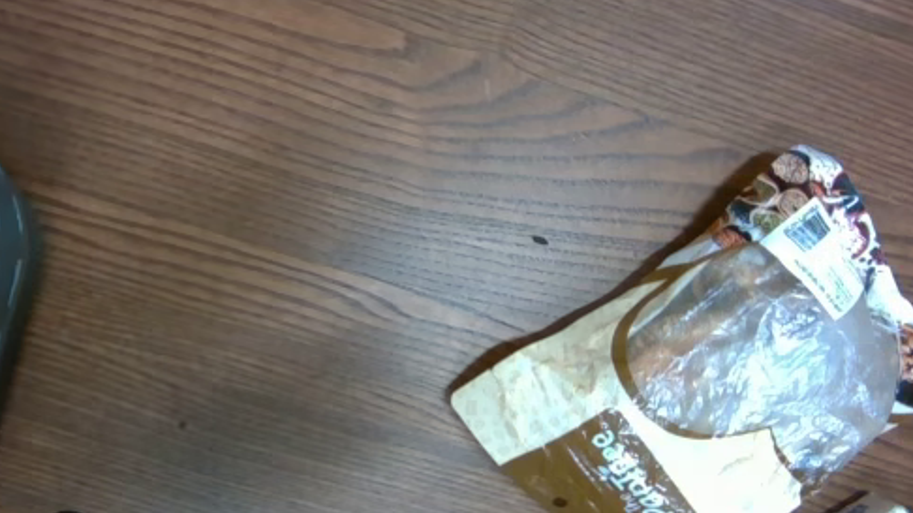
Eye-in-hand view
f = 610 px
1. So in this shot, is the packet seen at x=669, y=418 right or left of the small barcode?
Left.
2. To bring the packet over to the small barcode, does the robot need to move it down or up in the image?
Up.
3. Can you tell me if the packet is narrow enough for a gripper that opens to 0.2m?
Yes.
